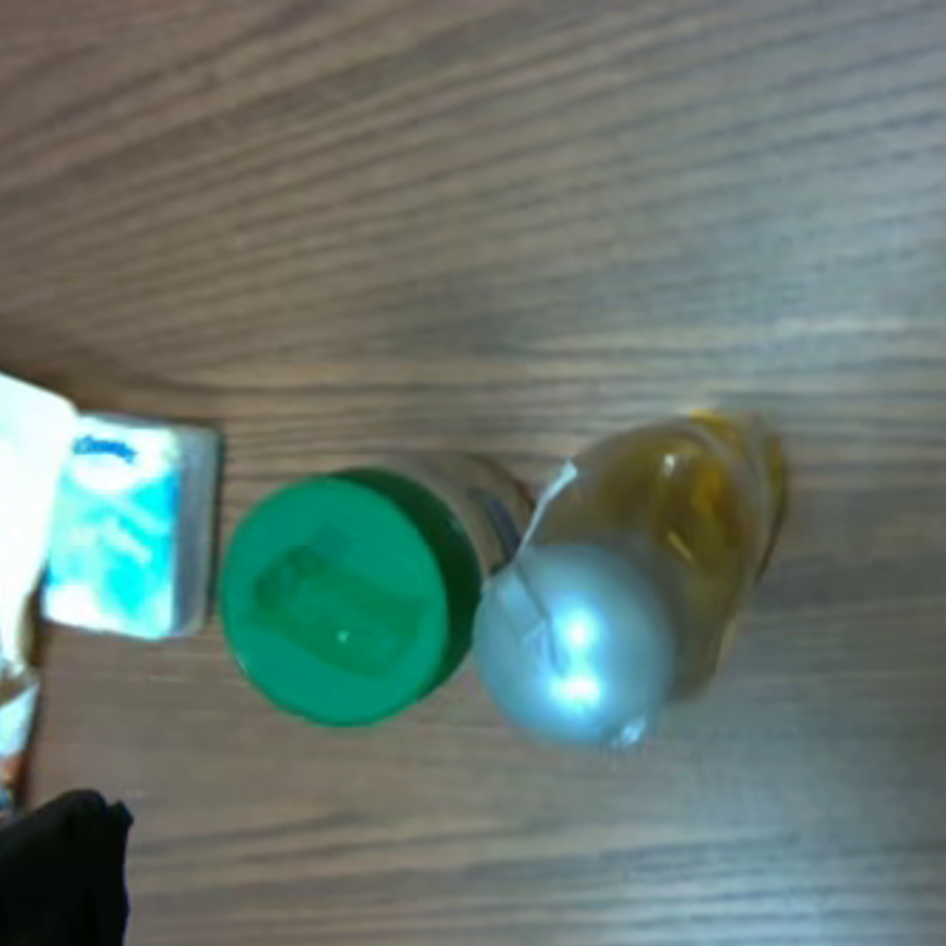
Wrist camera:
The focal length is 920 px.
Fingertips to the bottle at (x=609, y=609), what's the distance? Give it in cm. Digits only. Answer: 4.2
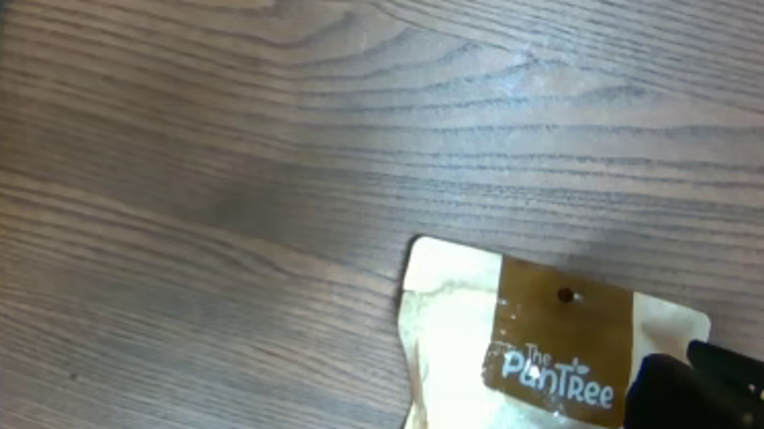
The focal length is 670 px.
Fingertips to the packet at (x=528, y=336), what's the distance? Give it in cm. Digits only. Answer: 26.4
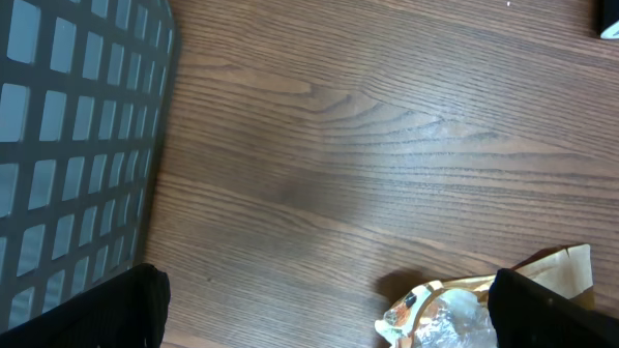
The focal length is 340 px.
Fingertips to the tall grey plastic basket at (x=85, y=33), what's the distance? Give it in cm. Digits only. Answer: 19.7
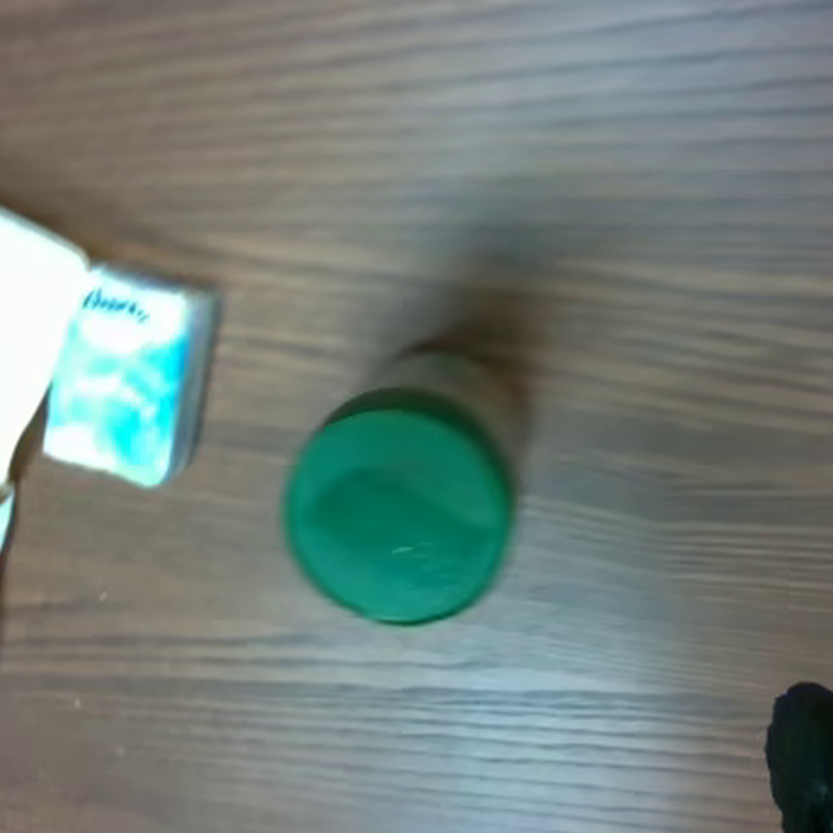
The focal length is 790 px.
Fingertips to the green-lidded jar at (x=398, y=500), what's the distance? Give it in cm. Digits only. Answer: 12.4
